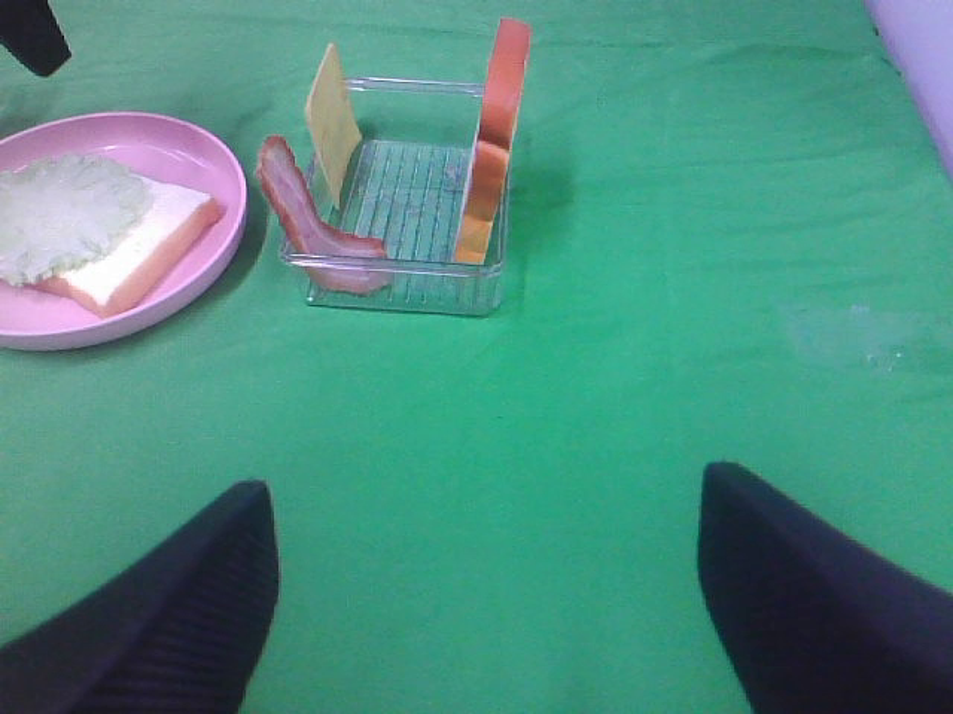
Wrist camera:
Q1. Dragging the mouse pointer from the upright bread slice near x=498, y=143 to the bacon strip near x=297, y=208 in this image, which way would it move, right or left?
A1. left

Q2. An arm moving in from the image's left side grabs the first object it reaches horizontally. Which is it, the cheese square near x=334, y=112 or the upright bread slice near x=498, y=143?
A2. the cheese square

